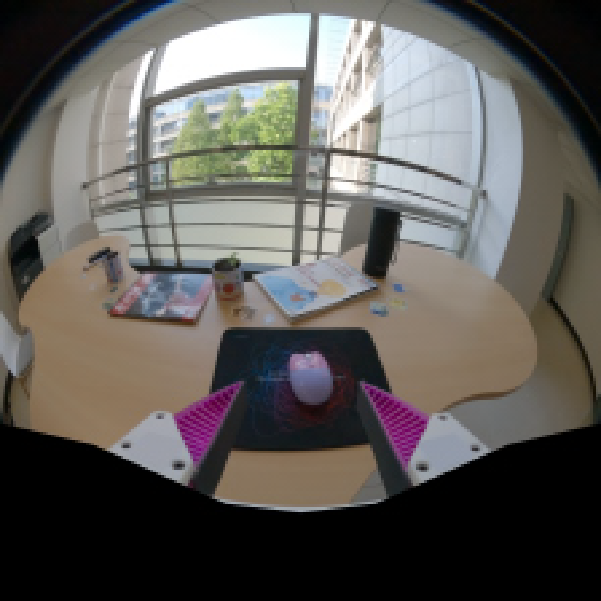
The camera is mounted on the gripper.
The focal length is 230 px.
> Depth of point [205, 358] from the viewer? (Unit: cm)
The camera is 39.8 cm from point [205, 358].
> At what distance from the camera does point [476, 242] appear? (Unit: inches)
61.8 in or so.
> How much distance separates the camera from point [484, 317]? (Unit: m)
0.551 m from the camera.
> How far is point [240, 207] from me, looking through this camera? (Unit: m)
Around 1.753 m.
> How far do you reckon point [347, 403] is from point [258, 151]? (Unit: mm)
That's roughly 1776 mm.
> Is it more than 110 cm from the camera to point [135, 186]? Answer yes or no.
yes
